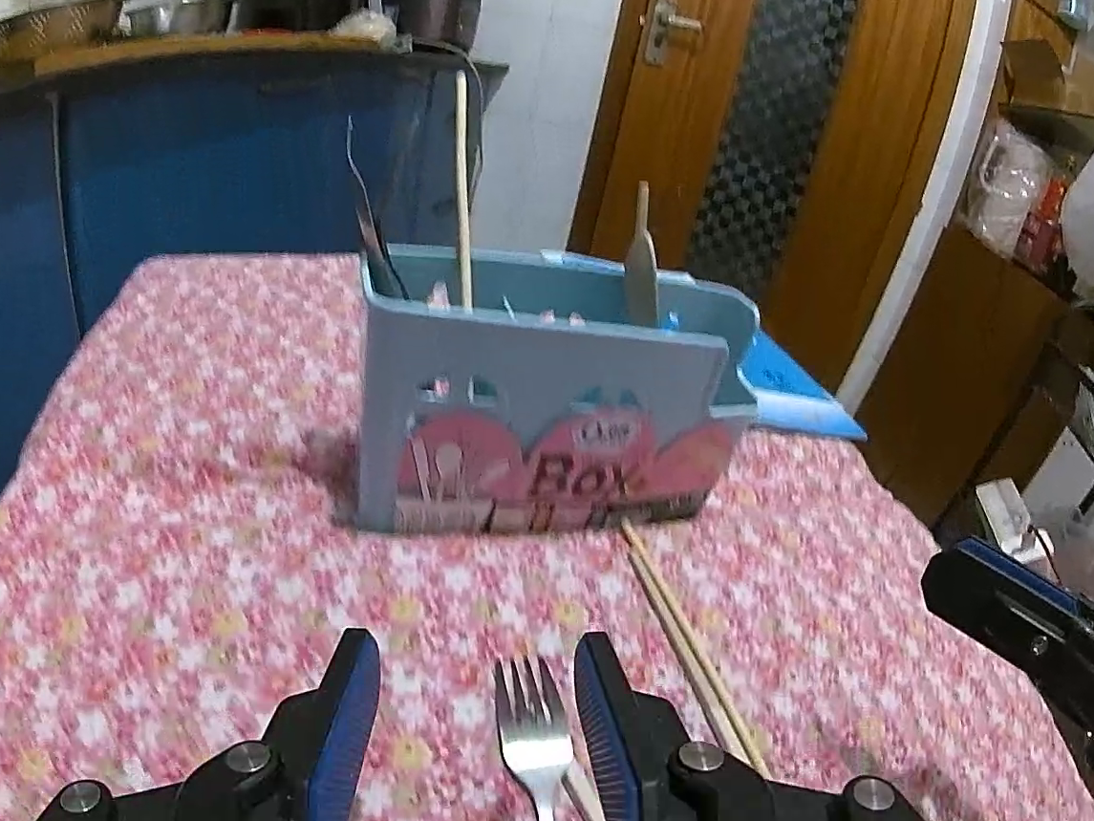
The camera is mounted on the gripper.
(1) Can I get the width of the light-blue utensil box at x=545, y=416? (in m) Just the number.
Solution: 0.130
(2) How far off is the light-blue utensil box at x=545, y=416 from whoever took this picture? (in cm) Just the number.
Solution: 23.0
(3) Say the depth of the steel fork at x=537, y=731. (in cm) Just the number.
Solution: 19.8
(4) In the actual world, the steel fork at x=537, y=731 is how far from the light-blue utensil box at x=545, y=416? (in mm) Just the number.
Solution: 120
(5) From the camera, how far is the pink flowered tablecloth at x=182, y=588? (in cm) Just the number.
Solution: 21.5
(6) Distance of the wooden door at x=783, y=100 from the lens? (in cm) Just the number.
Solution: 102.2
